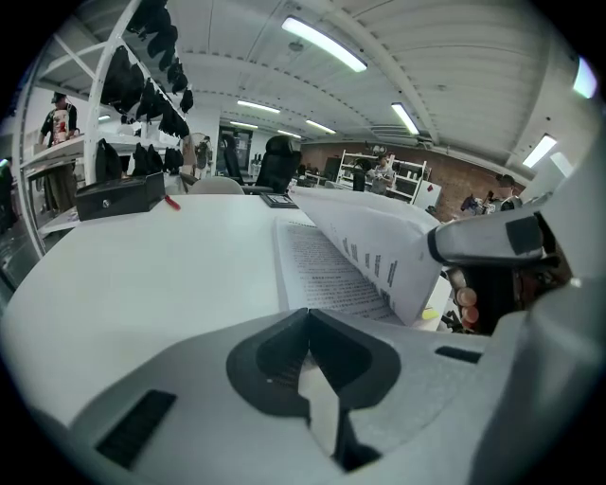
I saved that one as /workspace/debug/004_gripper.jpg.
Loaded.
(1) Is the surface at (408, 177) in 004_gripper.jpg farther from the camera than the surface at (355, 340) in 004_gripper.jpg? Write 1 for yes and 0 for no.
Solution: 1
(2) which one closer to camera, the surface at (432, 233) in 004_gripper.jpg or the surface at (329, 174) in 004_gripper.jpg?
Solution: the surface at (432, 233) in 004_gripper.jpg
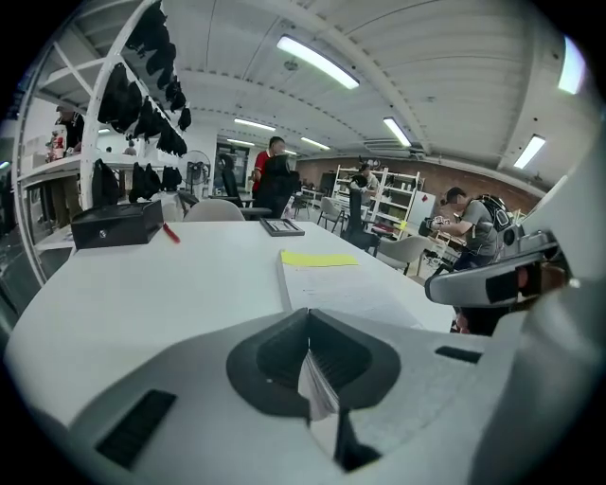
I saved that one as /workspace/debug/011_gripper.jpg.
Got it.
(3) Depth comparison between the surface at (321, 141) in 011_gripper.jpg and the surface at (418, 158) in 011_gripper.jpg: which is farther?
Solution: the surface at (321, 141) in 011_gripper.jpg
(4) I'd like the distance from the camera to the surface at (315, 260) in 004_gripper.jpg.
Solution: about 0.190 m
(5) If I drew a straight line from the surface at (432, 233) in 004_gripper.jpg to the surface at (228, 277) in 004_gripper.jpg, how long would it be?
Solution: about 0.191 m
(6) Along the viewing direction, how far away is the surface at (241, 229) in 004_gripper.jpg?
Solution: about 0.253 m
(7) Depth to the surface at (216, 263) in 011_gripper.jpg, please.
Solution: about 0.237 m
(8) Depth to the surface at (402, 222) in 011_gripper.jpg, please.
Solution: about 1.529 m
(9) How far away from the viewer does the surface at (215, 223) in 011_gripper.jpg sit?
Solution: about 0.417 m
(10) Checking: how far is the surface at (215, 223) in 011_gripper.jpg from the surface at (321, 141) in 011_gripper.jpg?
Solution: about 5.371 m
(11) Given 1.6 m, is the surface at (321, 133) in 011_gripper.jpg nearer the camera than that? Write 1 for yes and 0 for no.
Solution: 0
